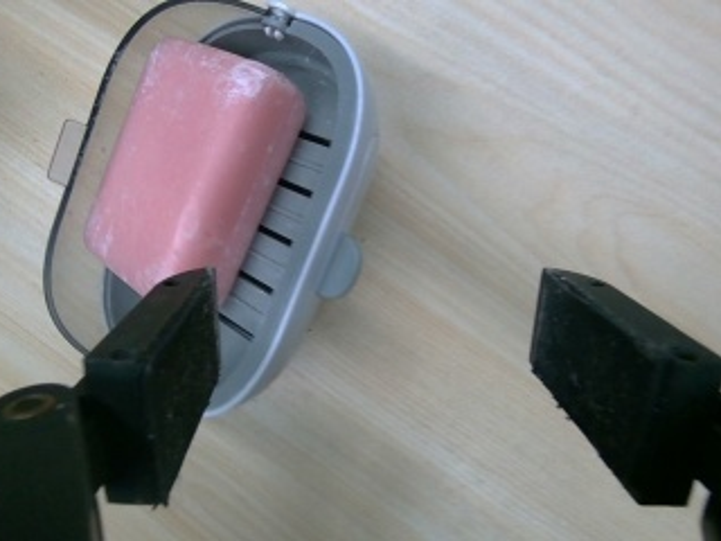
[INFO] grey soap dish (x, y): (336,170)
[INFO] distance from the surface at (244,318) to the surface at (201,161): 54 millimetres
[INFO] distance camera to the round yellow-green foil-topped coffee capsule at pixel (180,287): Not in this picture
